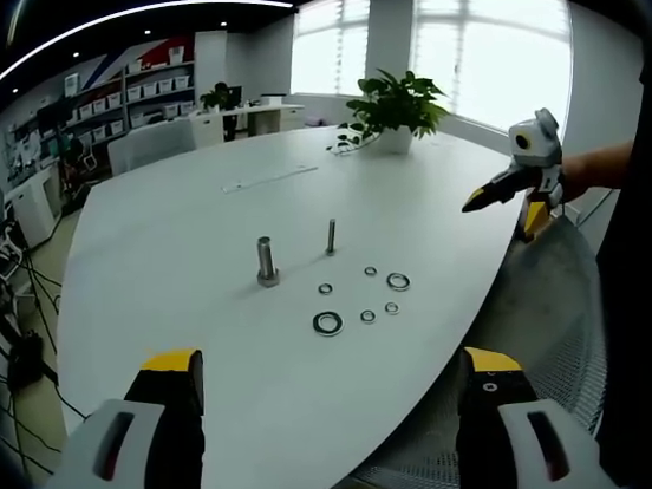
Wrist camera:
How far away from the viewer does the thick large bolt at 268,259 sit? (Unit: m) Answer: 0.314 m.
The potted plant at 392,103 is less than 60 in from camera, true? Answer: Yep.
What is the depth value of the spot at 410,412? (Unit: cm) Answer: 19.4 cm.
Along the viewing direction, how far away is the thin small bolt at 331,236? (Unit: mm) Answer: 384 mm.
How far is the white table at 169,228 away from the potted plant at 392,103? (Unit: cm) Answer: 90.1 cm.
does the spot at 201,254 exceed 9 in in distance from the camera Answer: Yep.
